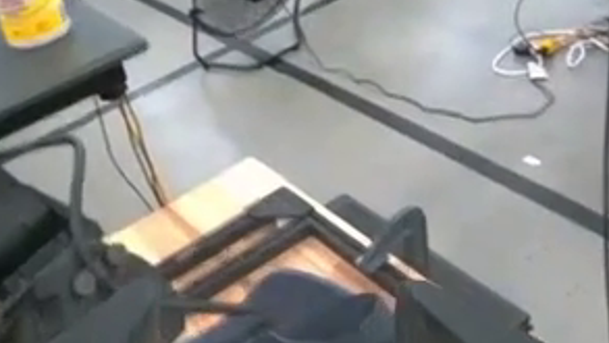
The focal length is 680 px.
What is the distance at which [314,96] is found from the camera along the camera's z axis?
275.7cm

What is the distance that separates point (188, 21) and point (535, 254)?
2.256 meters

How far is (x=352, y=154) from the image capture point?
7.944 ft

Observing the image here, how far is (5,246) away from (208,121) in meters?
2.358

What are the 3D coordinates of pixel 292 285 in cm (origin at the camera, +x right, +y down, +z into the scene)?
(-1.5, 11.6, 68.5)

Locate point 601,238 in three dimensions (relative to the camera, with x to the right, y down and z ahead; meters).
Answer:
(0.807, 0.185, 1.957)

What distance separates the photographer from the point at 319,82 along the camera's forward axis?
284.3 cm

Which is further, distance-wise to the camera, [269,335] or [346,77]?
[346,77]

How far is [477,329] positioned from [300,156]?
2.364 meters

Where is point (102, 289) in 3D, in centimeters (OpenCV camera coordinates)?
(-10.8, 6.3, 34.9)

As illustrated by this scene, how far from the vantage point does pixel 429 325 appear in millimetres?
93

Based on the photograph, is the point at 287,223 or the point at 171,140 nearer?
the point at 287,223

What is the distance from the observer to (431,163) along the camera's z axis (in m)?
2.317

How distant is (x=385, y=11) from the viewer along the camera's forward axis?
10.715 feet

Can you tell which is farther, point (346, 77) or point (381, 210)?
point (346, 77)

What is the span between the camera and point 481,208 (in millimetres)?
2111

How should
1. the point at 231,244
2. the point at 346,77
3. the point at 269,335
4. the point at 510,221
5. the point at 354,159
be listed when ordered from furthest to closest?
the point at 346,77, the point at 354,159, the point at 510,221, the point at 231,244, the point at 269,335

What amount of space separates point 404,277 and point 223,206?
0.258 metres

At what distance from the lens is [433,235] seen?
6.725ft

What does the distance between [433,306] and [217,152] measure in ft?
8.100

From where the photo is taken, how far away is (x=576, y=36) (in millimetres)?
2796

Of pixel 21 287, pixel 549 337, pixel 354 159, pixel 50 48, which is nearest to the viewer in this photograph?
pixel 21 287

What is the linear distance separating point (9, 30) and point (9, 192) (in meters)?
0.684
